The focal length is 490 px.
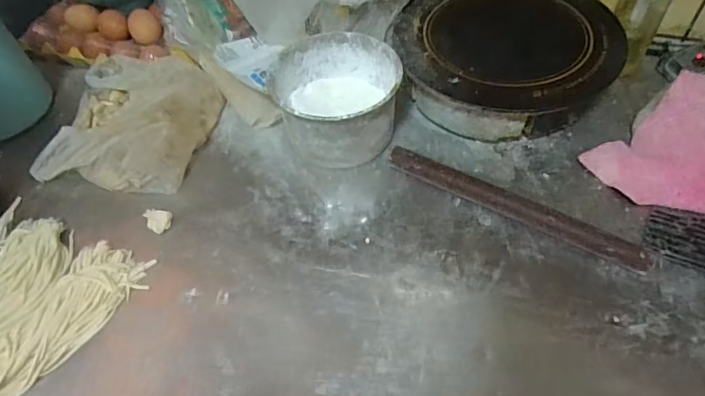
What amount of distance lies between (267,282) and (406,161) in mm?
210

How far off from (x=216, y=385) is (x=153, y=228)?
0.658 ft

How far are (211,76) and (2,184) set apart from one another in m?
0.304

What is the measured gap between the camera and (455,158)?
604 mm

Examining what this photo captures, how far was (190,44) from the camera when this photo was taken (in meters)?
0.686

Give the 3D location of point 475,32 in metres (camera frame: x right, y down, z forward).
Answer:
(0.152, -0.205, 0.608)

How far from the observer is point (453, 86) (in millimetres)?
561

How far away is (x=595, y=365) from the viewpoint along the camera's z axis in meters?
0.450

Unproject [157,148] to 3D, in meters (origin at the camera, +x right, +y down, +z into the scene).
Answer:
(-0.230, -0.058, 0.578)

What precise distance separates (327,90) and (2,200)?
43.6cm

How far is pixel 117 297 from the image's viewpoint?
51.9cm

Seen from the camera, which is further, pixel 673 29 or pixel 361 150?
pixel 673 29

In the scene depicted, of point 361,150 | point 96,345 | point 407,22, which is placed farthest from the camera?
point 407,22

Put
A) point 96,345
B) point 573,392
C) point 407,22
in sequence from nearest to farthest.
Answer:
point 573,392, point 96,345, point 407,22

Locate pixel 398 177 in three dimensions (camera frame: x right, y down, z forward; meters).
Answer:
(0.056, -0.025, 0.589)

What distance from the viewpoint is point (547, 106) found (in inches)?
21.90

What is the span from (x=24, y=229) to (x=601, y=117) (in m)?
0.719

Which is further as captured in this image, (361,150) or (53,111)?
(53,111)

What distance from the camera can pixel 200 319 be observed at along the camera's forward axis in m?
0.503

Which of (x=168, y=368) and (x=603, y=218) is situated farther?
(x=603, y=218)

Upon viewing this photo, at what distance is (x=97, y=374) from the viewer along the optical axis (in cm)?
47.3

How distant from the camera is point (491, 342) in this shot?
0.468 metres

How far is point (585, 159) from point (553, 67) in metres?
0.115
